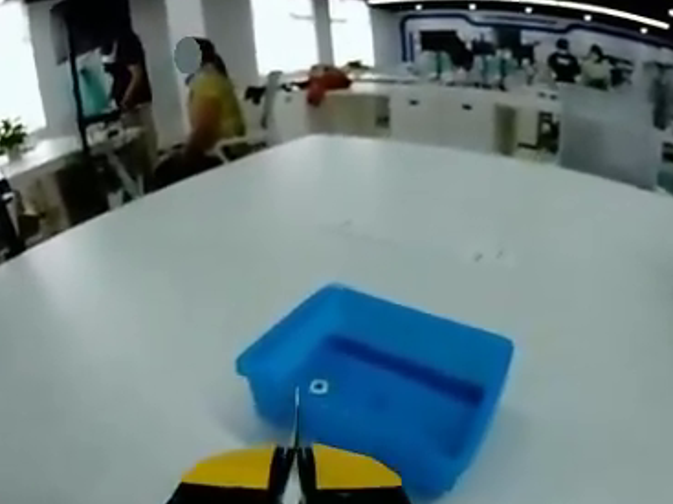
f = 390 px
The depth at the point at (312, 120) is 3.077 m.
Between the point at (171, 242) and the point at (549, 424), the one more in the foreground is the point at (549, 424).
In the real scene, the point at (171, 242) and the point at (452, 237) are separated by 0.409 m, point to point.
Relative to the camera, the point at (541, 120) sits at a depth of 3.996 m.
From the lens, the point at (66, 257) is about 0.524 m away.
